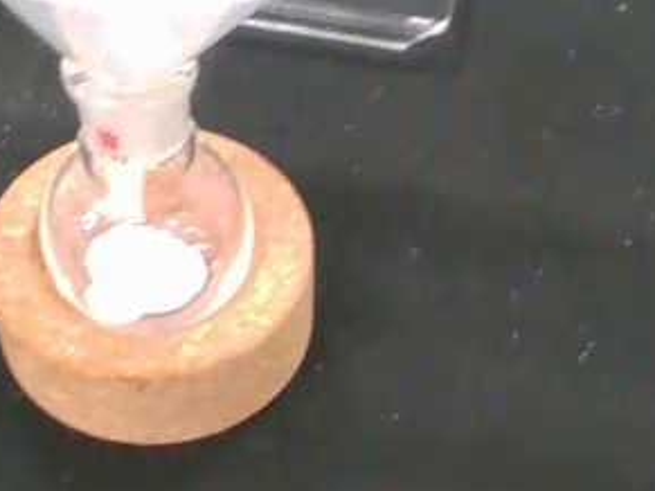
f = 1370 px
Q: distance between pixel column 521, row 91 and pixel column 275, row 95?
A. 7.3 cm
B. 3.5 cm
C. 0.8 cm
D. 1.7 cm
Answer: A
Q: distance between pixel column 79, row 201 and pixel column 446, row 147?
A. 1.9 cm
B. 12.5 cm
C. 3.6 cm
D. 6.7 cm
Answer: B
Q: distance between pixel column 100, row 320 and pixel column 239, row 460?
A. 4.9 cm
B. 24.1 cm
C. 8.3 cm
D. 14.2 cm
Answer: A
For this image, determine the depth of pixel column 167, row 190.
A. 30.2 cm
B. 16.8 cm
C. 9.3 cm
Answer: A
I want to know how far pixel column 239, row 460 is from the camera.
A. 32.7 cm
B. 47.0 cm
Answer: A
